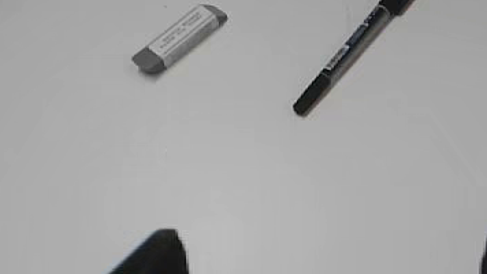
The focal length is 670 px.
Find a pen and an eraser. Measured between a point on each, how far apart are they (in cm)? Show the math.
Pen: pixel (363, 37), depth ≈ 40.9 cm
Eraser: pixel (179, 37), depth ≈ 40.7 cm
Difference in the image plane ≈ 11.1 cm
Depth difference = 40.9 − 40.7 = 0.2 cm
Total distance = √(difference in the image plane² + depth difference²) = √(11.1² + 0.2²) = 11.1 cm
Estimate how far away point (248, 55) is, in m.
0.411
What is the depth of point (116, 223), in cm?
35.7
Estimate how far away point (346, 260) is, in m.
0.345
